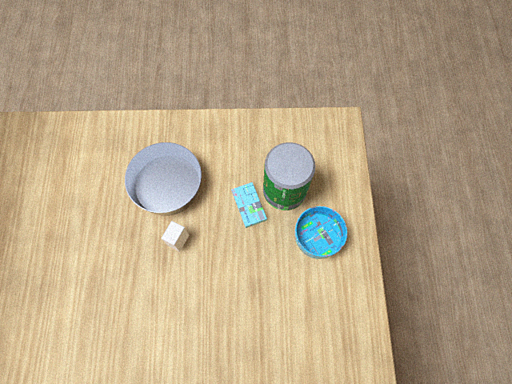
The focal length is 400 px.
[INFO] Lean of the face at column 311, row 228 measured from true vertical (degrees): 90
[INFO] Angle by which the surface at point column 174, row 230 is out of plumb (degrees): 90
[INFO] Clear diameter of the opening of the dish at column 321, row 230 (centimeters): 7.7
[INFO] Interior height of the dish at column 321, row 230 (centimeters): 3.1
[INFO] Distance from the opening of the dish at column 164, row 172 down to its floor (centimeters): 3.5
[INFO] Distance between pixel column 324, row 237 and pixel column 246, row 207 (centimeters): 13.5
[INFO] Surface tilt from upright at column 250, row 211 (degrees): 90
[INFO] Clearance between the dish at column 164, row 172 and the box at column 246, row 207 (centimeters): 5.2
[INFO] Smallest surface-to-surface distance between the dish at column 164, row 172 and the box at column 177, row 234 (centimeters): 1.9
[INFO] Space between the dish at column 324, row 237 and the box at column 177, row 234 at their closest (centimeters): 17.0
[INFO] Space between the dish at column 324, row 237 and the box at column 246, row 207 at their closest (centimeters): 4.8
